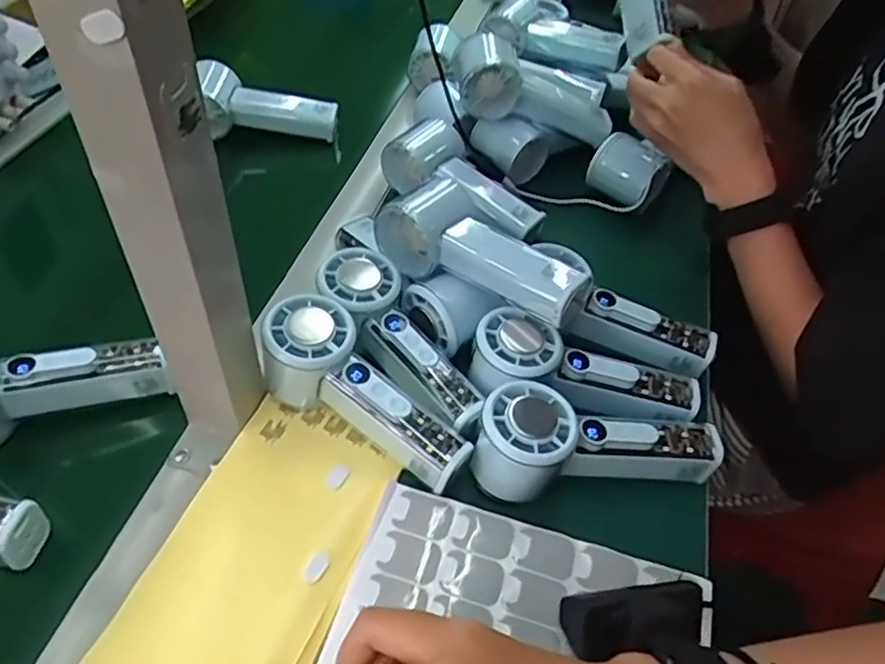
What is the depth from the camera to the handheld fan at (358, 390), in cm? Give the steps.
Edge pixels: (267, 313), (444, 490)
Real span across the view ≈ 16.2 cm
Span in the image = √((444 − 267)² + (490 − 313)²) = 250 px
Focal length ≈ 660 px
Distance = focal length × real span / span in the image = 660 × 16.2 / 250 = 42.8 cm
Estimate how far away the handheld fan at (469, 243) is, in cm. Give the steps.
Edge pixels: (392, 202), (564, 326)
Real span across the view ≈ 14.9 cm
Span in the image = √((564 − 392)² + (326 − 202)²) = 212 px
Distance = focal length × real span / span in the image = 660 × 14.9 / 212 = 46.4 cm
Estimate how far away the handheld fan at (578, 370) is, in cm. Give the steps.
Edge pixels: (473, 346), (700, 388)
Real span across the view ≈ 15.6 cm
Span in the image = √((700 − 473)² + (388 − 346)²) = 231 px
Distance = focal length × real span / span in the image = 660 × 15.6 / 231 = 44.6 cm
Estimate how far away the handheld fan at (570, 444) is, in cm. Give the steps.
Edge pixels: (480, 413), (716, 470)
Real span across the view ≈ 15.0 cm
Span in the image = √((716 − 480)² + (470 − 413)²) = 243 px
Distance = focal length × real span / span in the image = 660 × 15.0 / 243 = 40.7 cm
